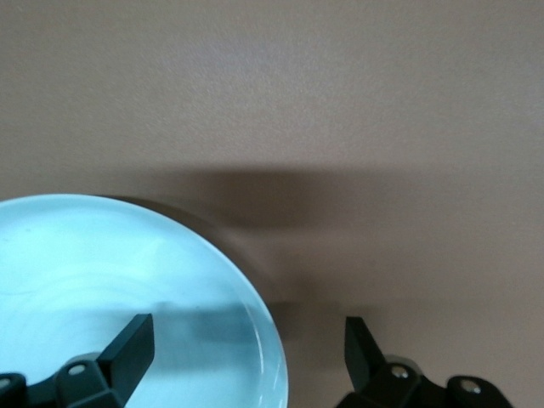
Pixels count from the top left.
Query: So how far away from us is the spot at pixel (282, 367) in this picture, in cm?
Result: 16.1 cm
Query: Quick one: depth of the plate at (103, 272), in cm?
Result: 15.6 cm
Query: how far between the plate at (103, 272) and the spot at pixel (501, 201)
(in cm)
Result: 19.7 cm
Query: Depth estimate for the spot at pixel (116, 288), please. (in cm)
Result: 15.8 cm
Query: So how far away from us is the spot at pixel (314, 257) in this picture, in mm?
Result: 162 mm
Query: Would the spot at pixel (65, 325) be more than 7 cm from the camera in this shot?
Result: yes
